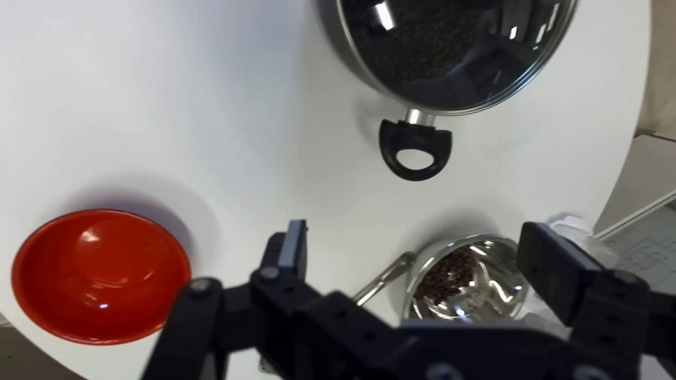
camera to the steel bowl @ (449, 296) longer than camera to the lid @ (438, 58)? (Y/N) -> Y.
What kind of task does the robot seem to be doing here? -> cooking or food preparation
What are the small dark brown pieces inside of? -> a shiny metal container
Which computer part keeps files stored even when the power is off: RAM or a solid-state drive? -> a solid-state drive
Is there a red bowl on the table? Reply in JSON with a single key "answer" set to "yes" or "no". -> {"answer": "yes"}
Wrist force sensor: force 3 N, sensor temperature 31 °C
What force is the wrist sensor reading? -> 3 N
